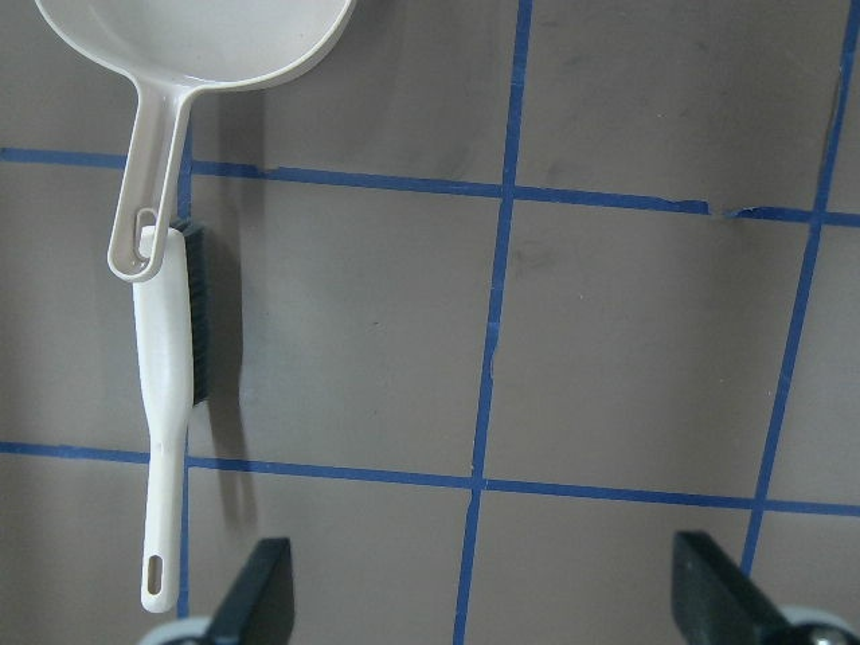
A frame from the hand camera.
The real width of the dustpan handle near (148, 194) is roughly 32 mm.
The span of the dustpan handle near (148, 194) along its longest direction is 129 mm.
Along the camera's viewing axis, the dustpan handle near (148, 194) is 402 mm out.
